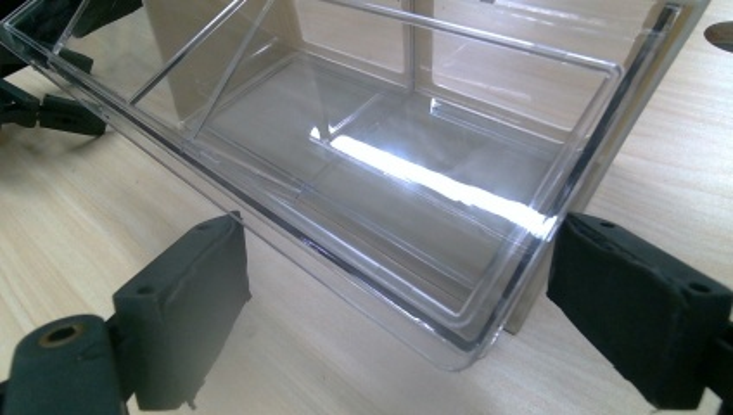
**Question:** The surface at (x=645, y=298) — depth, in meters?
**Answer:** approximately 0.068m

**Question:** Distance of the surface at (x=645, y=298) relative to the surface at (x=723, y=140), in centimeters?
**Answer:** approximately 23.0cm

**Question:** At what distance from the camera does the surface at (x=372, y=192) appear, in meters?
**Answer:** approximately 0.226m

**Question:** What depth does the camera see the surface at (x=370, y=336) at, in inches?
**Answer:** approximately 6.9in

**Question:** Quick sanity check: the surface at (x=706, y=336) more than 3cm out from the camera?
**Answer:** yes

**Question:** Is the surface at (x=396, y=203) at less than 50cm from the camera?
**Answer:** yes

